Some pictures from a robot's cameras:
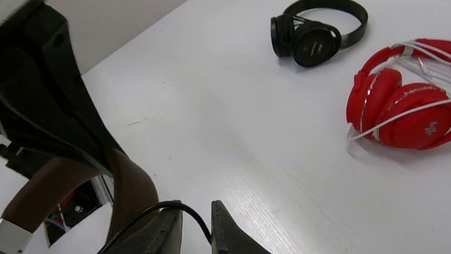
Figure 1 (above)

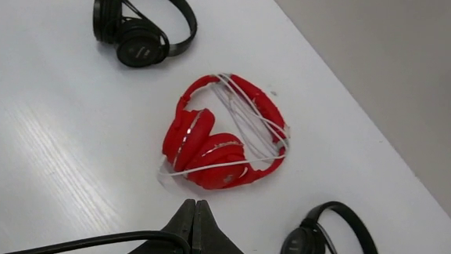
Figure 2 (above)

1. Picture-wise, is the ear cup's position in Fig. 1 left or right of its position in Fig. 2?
right
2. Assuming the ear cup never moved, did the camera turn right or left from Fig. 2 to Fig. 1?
left
